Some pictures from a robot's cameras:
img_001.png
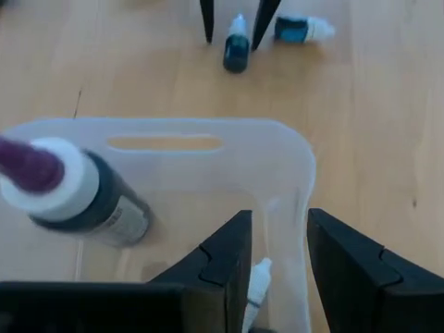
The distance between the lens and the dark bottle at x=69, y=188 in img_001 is 10.6 centimetres.
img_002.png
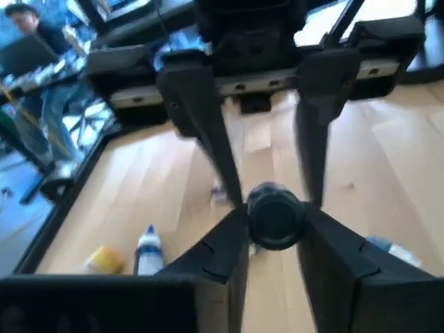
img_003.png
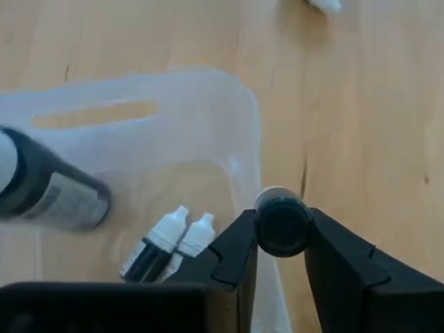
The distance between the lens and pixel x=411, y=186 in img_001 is 21.7 centimetres.
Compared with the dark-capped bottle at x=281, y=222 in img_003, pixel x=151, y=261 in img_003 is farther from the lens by 8.4 centimetres.
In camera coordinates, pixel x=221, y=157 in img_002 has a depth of 15.1 centimetres.
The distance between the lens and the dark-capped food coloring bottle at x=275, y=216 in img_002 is 9.8 centimetres.
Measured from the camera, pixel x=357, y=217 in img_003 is 19.2 centimetres away.
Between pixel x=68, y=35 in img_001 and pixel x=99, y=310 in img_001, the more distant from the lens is pixel x=68, y=35 in img_001.
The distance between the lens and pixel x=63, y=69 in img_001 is 23.1 centimetres.
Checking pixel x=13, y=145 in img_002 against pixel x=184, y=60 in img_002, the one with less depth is pixel x=184, y=60 in img_002.
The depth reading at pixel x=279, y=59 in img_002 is 17.2 centimetres.
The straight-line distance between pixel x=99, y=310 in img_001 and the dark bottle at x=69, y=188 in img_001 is 7.9 centimetres.
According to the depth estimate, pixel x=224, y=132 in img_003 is 20.1 centimetres from the camera.
